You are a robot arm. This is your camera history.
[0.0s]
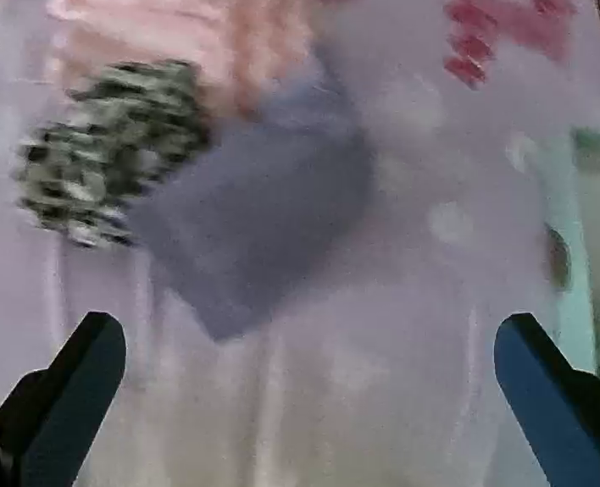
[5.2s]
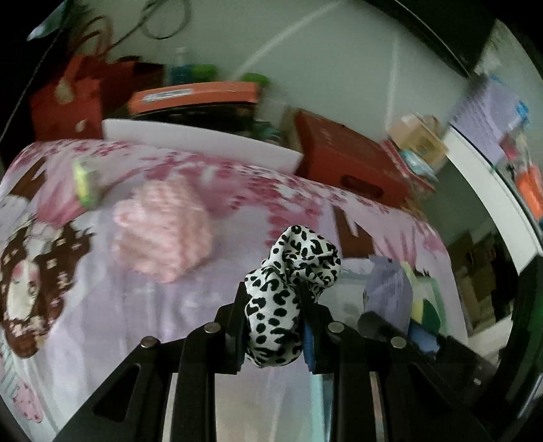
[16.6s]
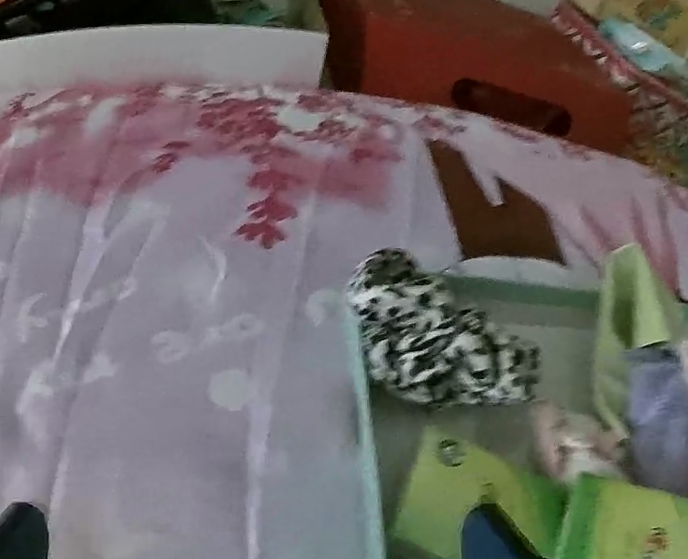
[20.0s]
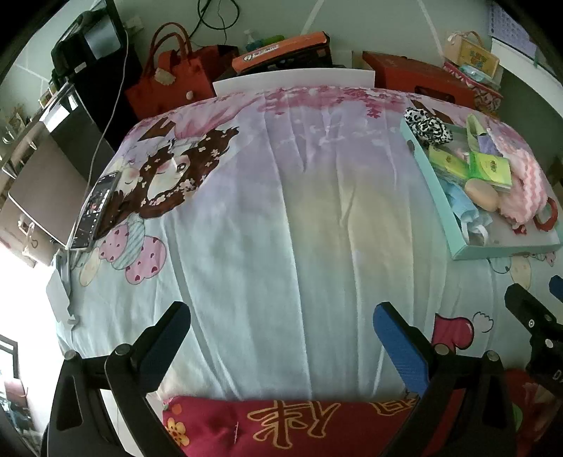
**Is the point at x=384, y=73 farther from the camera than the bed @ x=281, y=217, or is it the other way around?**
the point at x=384, y=73

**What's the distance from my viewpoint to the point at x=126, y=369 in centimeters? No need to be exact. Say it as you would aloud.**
five centimetres

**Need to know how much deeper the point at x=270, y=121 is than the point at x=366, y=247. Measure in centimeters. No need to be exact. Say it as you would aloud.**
thirteen centimetres

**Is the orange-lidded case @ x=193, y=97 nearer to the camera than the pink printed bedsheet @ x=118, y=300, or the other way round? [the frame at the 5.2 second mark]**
the pink printed bedsheet

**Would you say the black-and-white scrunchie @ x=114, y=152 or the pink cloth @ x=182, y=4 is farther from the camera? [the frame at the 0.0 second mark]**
the pink cloth

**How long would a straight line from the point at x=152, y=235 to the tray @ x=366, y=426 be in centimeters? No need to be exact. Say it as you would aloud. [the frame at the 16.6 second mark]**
fourteen centimetres

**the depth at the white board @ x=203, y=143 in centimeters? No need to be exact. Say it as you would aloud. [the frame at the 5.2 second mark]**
thirty-five centimetres

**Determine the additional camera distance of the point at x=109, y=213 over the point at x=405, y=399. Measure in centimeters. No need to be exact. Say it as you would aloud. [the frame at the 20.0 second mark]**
sixteen centimetres

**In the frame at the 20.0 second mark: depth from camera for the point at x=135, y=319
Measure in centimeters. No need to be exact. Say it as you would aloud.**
nineteen centimetres

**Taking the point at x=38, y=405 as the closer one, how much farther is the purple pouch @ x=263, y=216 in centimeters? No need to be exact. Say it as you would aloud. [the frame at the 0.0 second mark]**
eight centimetres

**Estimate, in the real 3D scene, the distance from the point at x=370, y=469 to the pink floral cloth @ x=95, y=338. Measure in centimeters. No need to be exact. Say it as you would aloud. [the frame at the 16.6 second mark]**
thirteen centimetres

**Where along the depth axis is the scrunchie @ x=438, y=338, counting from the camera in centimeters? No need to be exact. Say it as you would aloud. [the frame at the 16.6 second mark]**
sixteen centimetres

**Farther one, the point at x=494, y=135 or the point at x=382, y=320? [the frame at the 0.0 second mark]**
the point at x=494, y=135

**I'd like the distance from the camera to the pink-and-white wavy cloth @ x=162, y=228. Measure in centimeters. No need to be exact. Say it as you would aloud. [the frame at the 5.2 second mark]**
twenty centimetres

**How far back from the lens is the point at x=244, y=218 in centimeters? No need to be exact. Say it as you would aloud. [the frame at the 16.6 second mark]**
twenty-five centimetres

